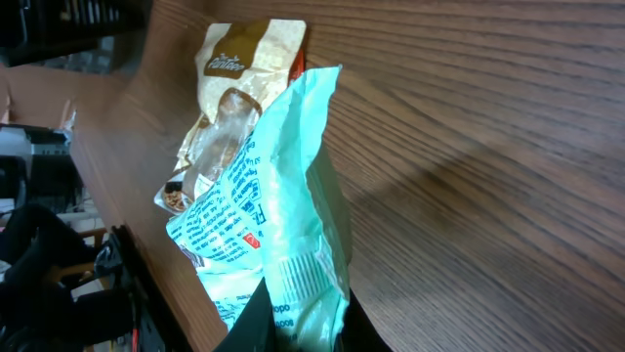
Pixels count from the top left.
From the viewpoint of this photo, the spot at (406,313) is 0.212 m away.
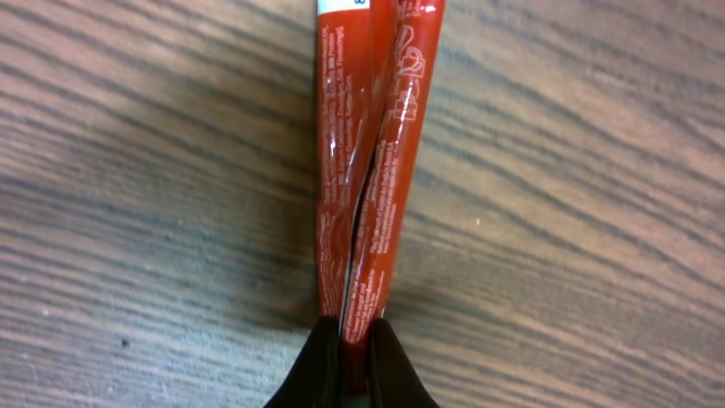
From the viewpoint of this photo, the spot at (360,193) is 0.090 m away.
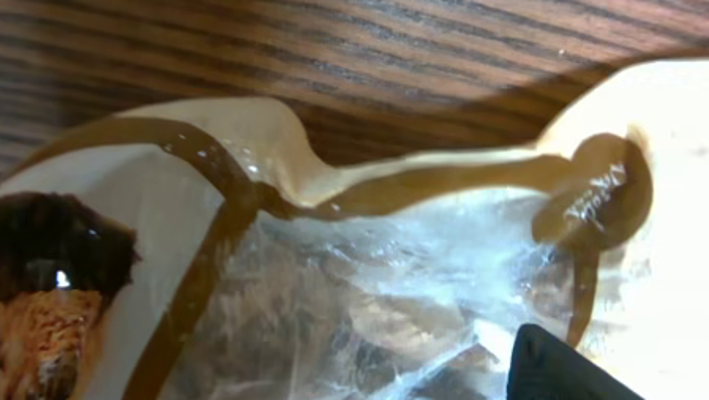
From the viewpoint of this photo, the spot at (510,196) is 0.091 m away.
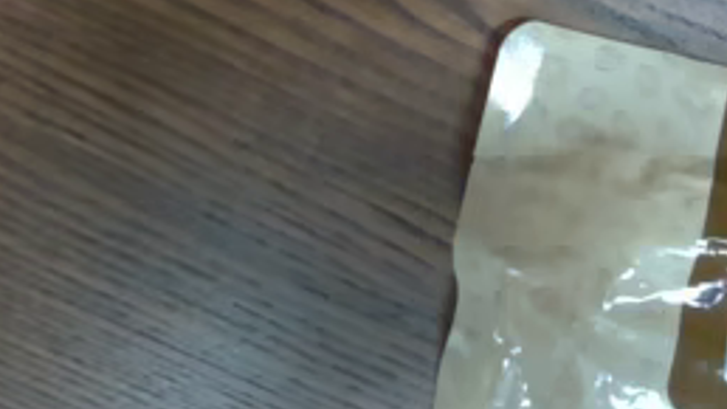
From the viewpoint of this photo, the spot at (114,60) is 0.193 m away.
